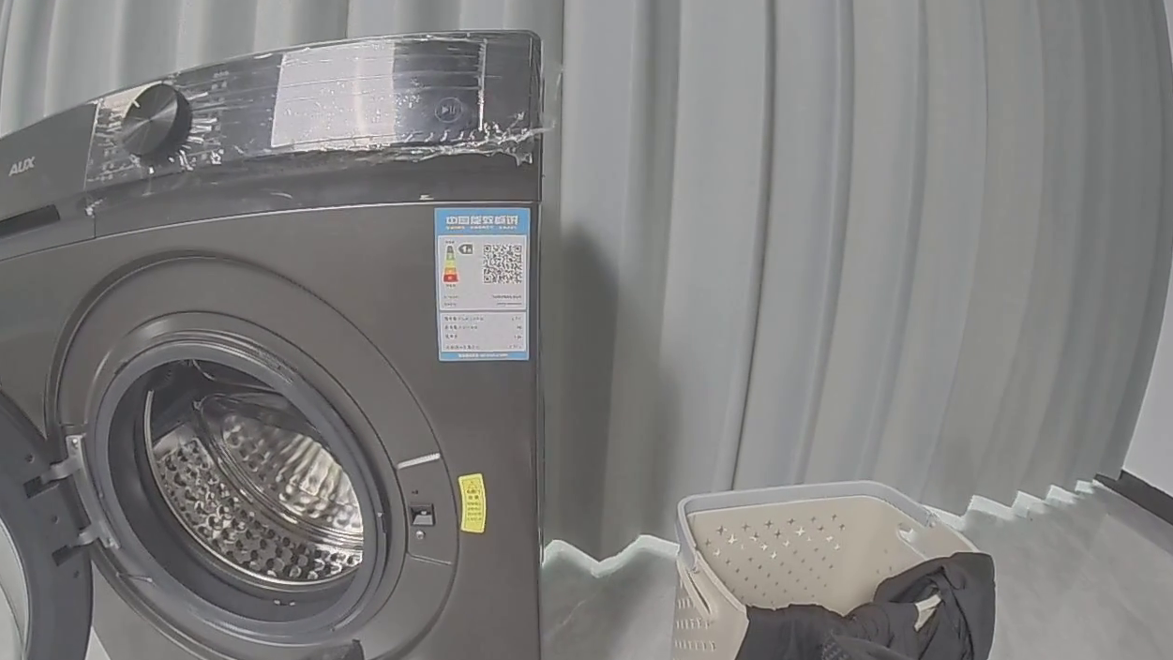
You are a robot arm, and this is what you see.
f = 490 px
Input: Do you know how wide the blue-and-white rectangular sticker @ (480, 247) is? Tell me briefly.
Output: Around 6.6 centimeters, I'd say.
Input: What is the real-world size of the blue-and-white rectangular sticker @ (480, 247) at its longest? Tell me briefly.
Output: close to 11.0 centimeters
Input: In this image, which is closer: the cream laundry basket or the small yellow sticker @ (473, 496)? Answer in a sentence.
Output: The small yellow sticker is nearer.
